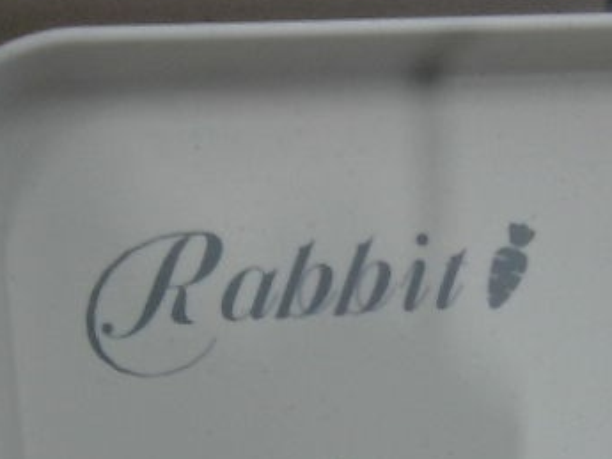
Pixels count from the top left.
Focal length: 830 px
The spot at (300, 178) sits 159 mm from the camera.
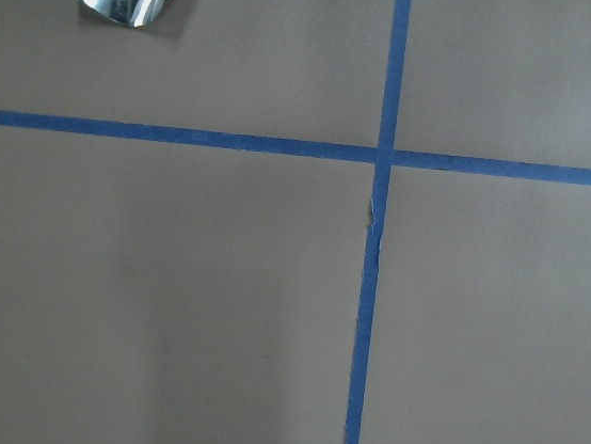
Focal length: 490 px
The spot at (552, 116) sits 310 mm from the camera.
